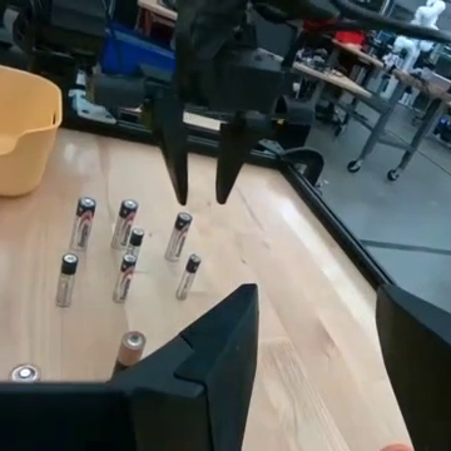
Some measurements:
Looking at a transparency of this image from the side where it reads correctly, is the small dark battery located at (88, 206) to the right or left? left
Sweeping your eyes across from the right edge, would the silvery battery located at (129, 207) be seen before or after the midpoint? after
